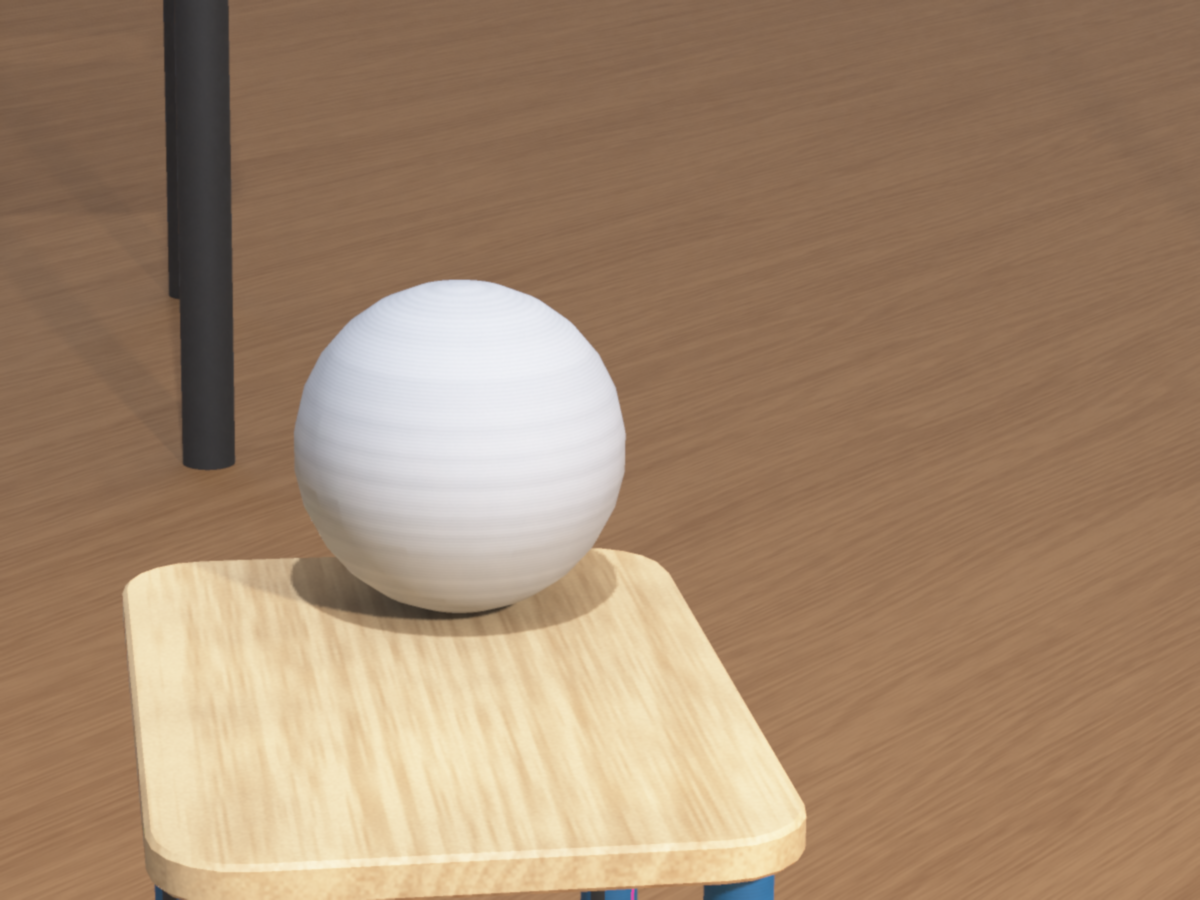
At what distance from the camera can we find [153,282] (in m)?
2.186

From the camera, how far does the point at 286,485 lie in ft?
5.764

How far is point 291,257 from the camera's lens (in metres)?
2.261

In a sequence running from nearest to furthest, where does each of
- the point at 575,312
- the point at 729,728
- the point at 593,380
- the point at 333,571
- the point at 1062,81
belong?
the point at 729,728
the point at 593,380
the point at 333,571
the point at 575,312
the point at 1062,81

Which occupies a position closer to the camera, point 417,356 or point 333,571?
point 417,356

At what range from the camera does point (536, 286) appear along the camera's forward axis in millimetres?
2193

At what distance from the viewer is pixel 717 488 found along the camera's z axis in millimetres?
1764

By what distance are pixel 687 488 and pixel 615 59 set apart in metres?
1.332

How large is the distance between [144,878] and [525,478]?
65.9cm

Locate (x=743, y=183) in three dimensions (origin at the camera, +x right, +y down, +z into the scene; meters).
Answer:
(0.108, -0.200, 2.521)

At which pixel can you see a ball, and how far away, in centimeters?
(459, 446), 64.2 centimeters

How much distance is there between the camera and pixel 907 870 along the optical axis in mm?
1286

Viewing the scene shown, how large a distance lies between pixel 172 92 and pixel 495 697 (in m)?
1.518

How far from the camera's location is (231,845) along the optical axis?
22.18 inches

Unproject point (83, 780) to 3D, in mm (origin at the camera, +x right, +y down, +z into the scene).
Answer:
(-209, 134, 1360)

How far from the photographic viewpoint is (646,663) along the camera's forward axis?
65.3 cm

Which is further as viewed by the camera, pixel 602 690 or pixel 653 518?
pixel 653 518

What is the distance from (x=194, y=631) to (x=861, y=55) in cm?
247.2
